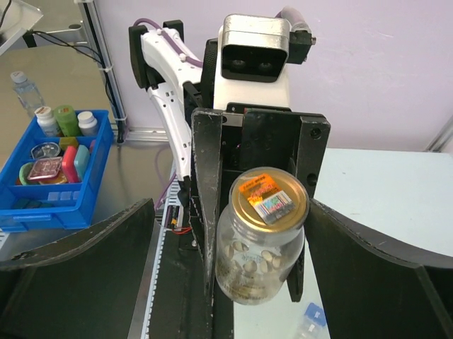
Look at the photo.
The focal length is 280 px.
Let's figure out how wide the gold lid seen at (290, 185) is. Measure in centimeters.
4.0 centimeters.
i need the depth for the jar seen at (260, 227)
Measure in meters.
0.132 meters.
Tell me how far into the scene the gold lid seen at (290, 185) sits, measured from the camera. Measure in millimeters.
147 millimeters.
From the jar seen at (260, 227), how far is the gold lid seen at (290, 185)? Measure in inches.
1.2 inches.
